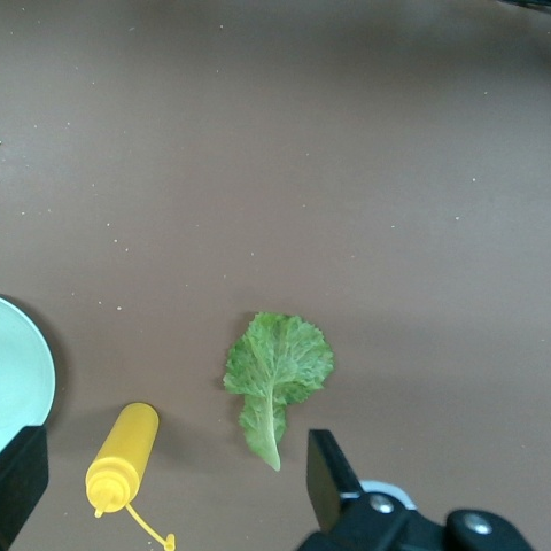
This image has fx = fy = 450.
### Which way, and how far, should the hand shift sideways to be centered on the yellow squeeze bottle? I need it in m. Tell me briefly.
0.07 m left, roughly.

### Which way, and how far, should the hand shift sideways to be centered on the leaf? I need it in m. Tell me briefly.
0.09 m right, roughly.

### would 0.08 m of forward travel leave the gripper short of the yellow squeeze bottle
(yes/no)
yes

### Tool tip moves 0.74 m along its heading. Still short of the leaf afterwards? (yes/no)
no

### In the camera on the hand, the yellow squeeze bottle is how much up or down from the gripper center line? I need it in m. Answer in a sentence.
I'd say 0.13 m down.

